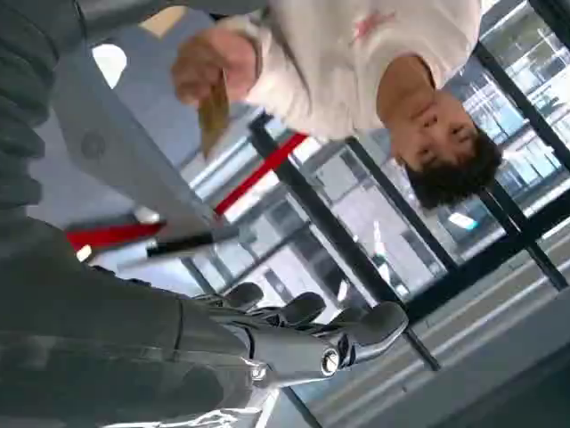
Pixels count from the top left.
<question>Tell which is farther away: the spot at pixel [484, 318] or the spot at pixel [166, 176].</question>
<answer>the spot at pixel [484, 318]</answer>
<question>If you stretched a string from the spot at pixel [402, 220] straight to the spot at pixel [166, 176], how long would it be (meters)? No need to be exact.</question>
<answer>2.3 metres</answer>
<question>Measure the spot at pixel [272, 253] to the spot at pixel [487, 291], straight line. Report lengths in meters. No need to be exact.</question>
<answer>1.8 metres</answer>
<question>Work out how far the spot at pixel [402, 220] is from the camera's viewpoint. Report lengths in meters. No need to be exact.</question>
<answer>3.2 metres</answer>
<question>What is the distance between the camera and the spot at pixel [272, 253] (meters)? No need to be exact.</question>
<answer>3.4 metres</answer>
